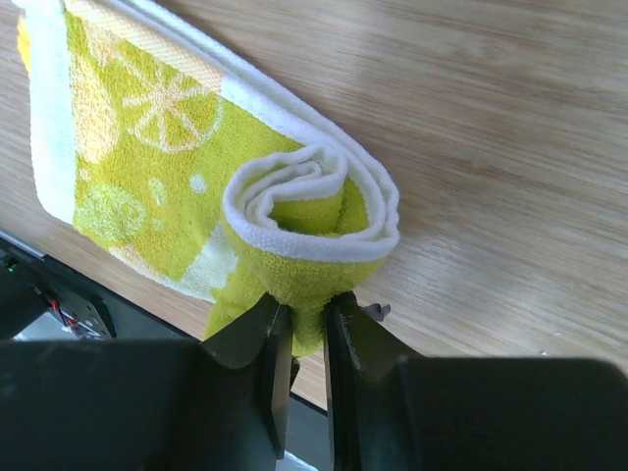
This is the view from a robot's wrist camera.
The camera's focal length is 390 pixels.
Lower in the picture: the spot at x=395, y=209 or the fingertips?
the fingertips
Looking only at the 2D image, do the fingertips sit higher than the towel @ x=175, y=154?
no
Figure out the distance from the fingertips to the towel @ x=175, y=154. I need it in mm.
72
